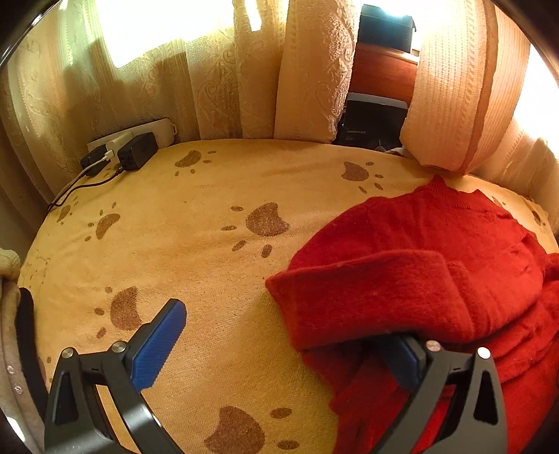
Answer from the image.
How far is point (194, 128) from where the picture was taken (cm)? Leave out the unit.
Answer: 30.2
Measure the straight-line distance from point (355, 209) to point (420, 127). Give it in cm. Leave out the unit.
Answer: 15.1
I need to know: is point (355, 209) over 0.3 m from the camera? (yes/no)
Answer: No.
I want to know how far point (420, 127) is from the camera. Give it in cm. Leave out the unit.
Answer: 19.5
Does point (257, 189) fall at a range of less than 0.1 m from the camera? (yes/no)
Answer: No.
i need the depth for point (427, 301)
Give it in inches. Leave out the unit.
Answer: 2.9
